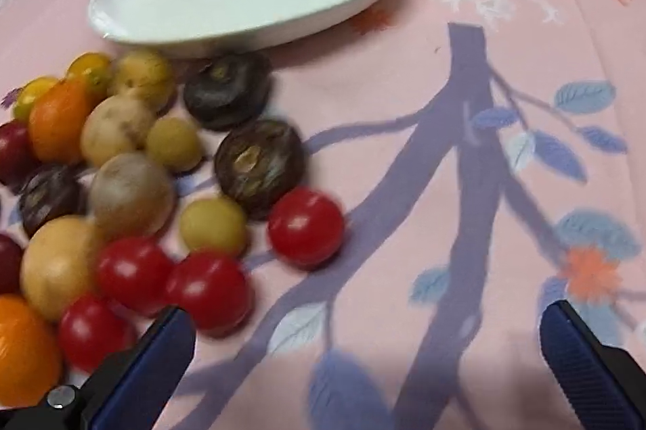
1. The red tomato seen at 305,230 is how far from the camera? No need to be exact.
0.15 metres
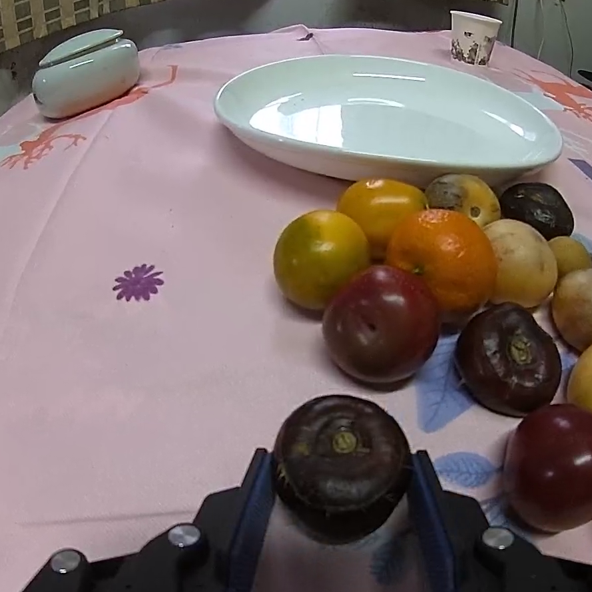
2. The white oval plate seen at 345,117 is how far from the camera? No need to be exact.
0.28 metres
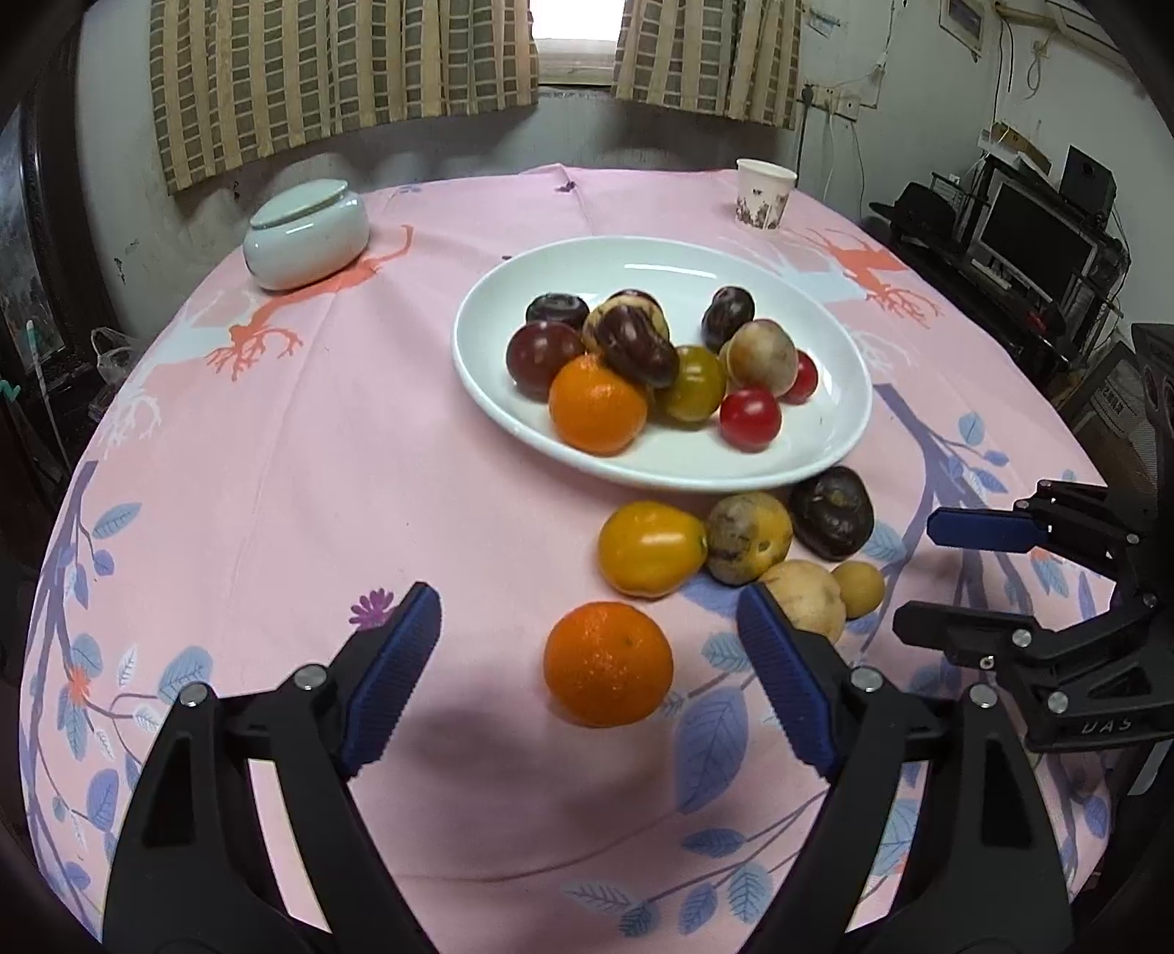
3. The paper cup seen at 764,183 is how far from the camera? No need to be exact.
0.40 metres
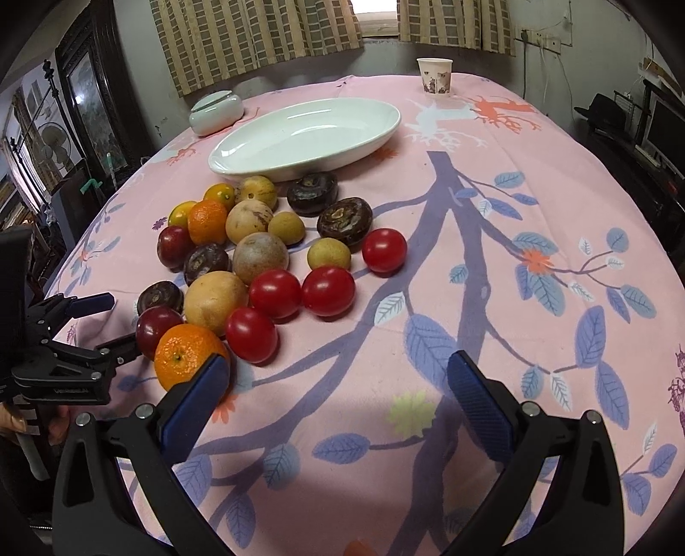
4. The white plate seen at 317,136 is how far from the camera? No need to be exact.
0.33 metres
